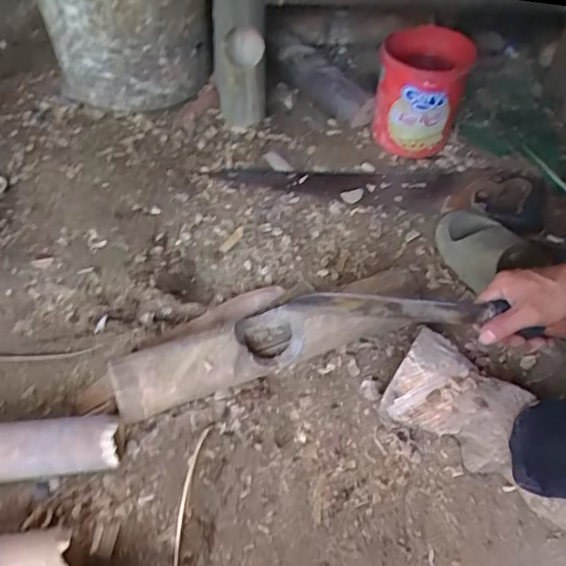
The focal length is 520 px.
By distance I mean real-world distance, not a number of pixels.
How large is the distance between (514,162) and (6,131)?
853mm

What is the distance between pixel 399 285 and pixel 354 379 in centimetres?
12.7

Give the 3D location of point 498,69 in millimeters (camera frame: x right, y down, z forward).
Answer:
(449, -445, 1093)

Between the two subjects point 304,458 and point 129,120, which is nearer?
point 304,458

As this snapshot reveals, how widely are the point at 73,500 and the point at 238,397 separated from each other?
192 millimetres

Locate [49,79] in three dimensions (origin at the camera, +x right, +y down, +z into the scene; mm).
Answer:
(-421, -366, 943)

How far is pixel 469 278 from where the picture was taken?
703 mm

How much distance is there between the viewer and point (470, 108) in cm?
97.4

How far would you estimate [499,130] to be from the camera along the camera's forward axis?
92.0cm

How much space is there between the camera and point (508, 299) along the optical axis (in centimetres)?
53.2

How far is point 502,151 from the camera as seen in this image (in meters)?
0.89

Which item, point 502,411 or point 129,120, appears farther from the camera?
point 129,120

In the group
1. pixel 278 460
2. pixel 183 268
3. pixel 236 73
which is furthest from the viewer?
pixel 236 73

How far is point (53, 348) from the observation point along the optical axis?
61.5cm

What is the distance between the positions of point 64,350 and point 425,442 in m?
0.42

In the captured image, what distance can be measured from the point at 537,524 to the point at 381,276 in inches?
12.14

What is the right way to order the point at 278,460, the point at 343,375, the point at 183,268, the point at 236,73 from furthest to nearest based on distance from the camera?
the point at 236,73
the point at 183,268
the point at 343,375
the point at 278,460

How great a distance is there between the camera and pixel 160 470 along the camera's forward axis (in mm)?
540

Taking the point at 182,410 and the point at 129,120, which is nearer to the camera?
the point at 182,410

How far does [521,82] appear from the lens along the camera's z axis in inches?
41.35

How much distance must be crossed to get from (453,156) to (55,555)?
793 millimetres

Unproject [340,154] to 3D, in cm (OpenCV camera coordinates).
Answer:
(9.6, -21.7, 88.2)

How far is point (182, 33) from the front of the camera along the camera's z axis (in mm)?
833
